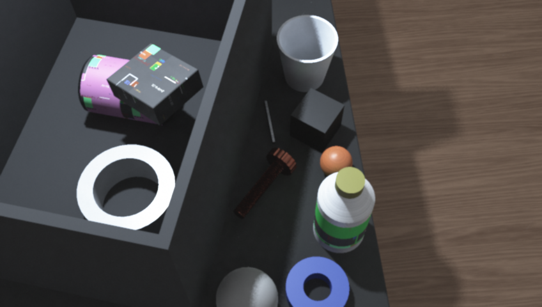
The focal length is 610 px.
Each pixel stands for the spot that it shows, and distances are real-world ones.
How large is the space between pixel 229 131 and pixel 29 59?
12.05 inches

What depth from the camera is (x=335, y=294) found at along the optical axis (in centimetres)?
67.5

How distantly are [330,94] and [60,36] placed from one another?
38.5 cm

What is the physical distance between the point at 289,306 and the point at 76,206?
0.285m

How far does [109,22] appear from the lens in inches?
35.05

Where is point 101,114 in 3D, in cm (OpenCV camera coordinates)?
(-22.5, -5.2, 81.2)

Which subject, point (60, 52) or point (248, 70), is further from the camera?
point (60, 52)

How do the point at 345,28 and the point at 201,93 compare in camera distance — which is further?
the point at 345,28

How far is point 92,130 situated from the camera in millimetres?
800

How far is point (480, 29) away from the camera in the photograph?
181.9cm

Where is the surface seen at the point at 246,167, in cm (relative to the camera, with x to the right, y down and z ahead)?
(-3.1, 1.8, 77.5)

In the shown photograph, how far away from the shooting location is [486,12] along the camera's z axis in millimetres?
1852

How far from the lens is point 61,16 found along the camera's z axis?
84.8 cm

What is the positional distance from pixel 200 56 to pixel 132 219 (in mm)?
278

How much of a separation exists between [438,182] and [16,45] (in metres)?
1.122

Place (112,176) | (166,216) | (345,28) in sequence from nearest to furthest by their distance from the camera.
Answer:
(166,216) < (112,176) < (345,28)

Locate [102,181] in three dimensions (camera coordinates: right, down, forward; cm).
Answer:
(-20.1, 3.3, 73.1)

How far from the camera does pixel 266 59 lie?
2.781 ft

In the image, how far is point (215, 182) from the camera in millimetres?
638

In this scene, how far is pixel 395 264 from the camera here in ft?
4.795

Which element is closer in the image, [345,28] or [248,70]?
[248,70]

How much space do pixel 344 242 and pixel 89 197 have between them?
29.4cm

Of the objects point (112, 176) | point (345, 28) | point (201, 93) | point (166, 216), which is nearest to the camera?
point (166, 216)
